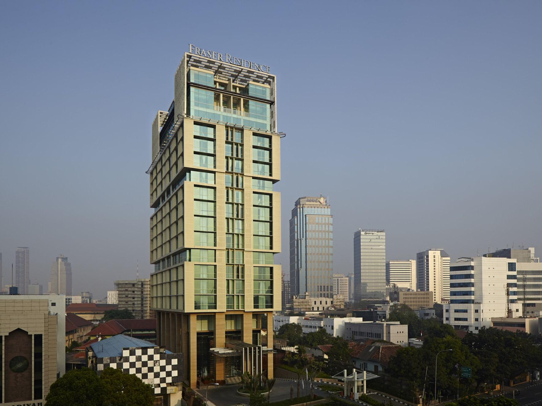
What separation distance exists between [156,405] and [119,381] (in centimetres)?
1448

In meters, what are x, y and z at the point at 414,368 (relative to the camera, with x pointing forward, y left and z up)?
(71.92, -20.52, -23.61)

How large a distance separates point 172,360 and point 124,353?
5.93 meters

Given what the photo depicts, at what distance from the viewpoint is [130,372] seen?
2394 inches

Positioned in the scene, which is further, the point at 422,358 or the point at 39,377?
the point at 422,358

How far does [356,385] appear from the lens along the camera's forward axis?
228 ft

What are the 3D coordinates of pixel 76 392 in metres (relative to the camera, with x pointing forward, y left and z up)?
(46.47, 17.71, -17.21)

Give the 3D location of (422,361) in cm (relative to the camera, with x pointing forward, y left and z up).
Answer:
(7276, -2187, -2293)

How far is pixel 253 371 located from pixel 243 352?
3.23 metres

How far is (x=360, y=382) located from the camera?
7089 centimetres

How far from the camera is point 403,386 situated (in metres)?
75.0

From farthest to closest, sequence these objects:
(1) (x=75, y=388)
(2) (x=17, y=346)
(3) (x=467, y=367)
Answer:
(3) (x=467, y=367), (2) (x=17, y=346), (1) (x=75, y=388)

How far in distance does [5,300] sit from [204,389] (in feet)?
110

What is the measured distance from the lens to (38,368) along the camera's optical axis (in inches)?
2194

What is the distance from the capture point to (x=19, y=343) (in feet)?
182

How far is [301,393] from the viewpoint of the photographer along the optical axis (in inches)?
2857

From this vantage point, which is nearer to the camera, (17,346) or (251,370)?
(17,346)

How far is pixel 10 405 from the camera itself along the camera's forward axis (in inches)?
2114

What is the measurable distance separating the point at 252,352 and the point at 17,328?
34.3 metres

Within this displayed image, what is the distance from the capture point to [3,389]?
53716 mm

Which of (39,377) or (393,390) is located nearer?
(39,377)

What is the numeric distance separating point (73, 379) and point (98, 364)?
43.4 ft

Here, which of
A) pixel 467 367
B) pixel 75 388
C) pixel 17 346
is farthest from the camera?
pixel 467 367
